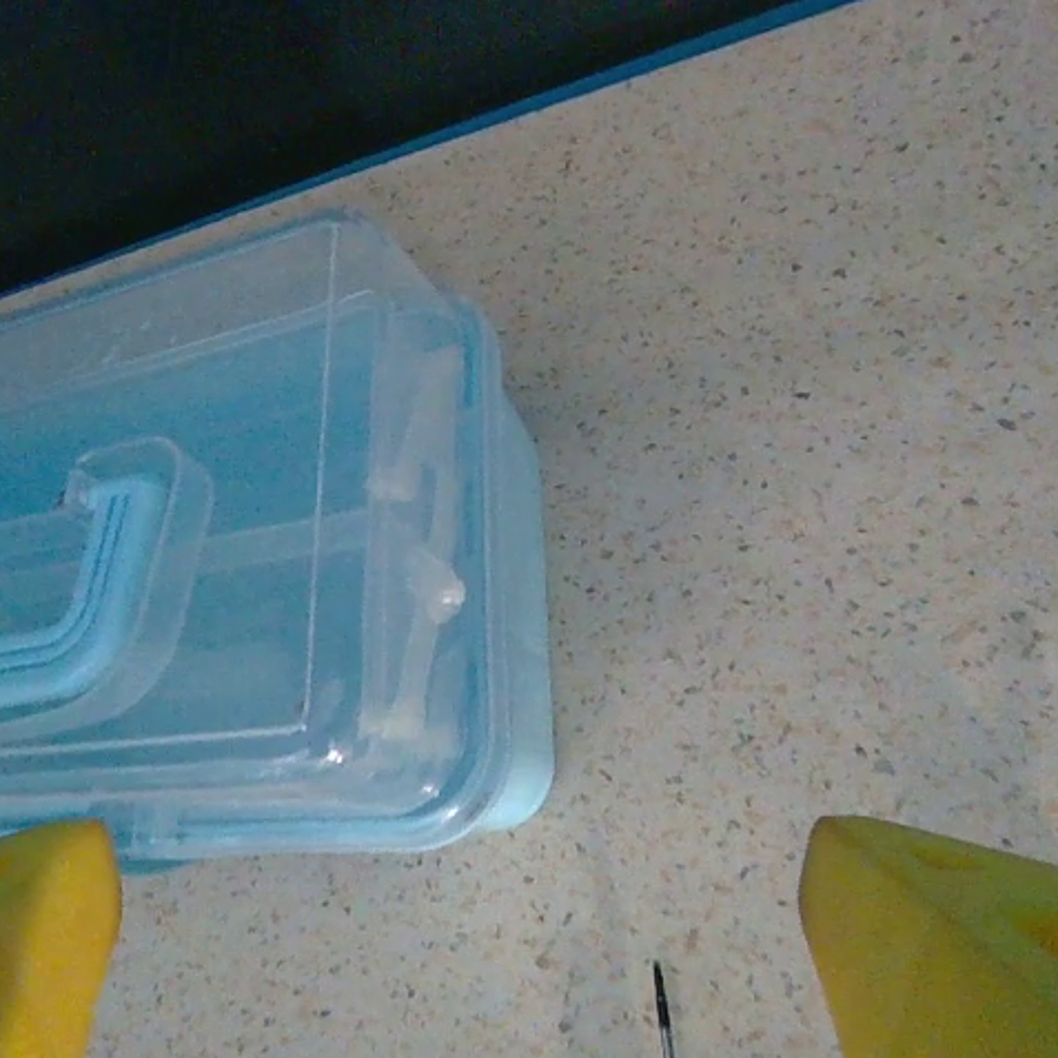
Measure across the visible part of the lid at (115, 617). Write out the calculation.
Actual span ≈ 15.4 cm
Edges: (106, 287), (123, 850)
Span in pixels = √((123 − 106)² + (850 − 287)²) = 563 px
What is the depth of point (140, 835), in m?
0.21
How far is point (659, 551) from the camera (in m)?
0.28
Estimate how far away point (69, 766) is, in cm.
20.0
